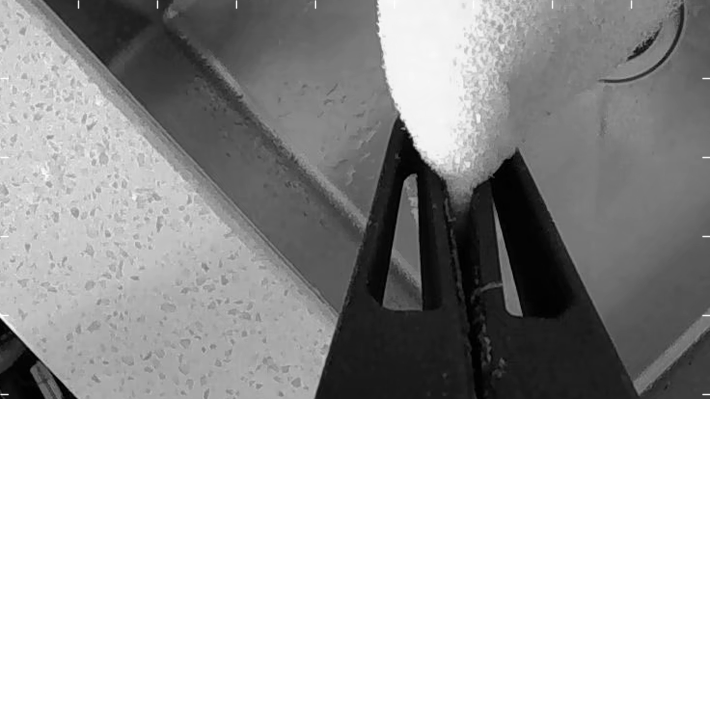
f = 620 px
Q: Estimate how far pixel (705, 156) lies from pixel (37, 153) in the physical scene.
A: ~47.7 centimetres
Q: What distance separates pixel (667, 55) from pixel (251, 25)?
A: roughly 33.9 centimetres
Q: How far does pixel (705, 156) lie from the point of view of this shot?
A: Looks like 49.2 centimetres.
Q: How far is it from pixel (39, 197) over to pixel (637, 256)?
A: I'd say 42.7 centimetres.
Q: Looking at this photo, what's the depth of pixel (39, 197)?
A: About 27.9 centimetres from the camera.
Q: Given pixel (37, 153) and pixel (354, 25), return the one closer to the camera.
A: Pretty sure it's pixel (37, 153).
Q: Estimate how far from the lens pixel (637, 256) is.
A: Approximately 49.4 centimetres.
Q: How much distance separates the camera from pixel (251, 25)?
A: Pixel (251, 25) sits about 48.2 centimetres away.
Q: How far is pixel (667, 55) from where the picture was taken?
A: 49.2 centimetres, roughly.
